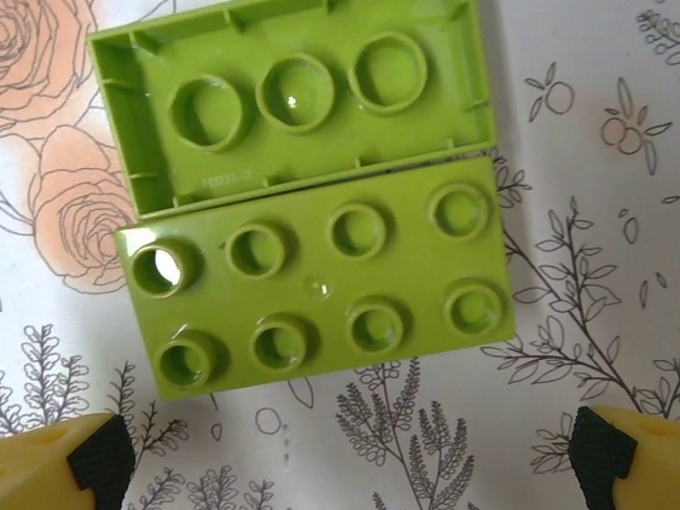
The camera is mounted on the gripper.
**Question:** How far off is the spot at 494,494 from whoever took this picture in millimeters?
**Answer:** 106 mm

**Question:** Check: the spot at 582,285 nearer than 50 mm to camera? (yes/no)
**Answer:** No

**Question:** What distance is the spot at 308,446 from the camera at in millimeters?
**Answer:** 105 mm

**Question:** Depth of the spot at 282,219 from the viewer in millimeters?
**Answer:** 77 mm

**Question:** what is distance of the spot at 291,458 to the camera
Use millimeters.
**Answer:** 106 mm

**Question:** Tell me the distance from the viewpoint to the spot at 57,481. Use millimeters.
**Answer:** 72 mm

